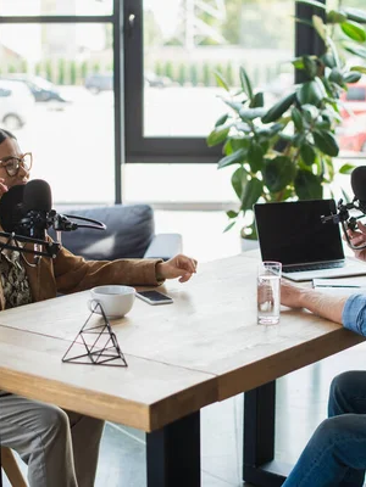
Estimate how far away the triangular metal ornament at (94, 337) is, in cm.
200.4
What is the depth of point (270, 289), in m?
2.28
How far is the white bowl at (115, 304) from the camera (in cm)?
227.9
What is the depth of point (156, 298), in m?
2.50
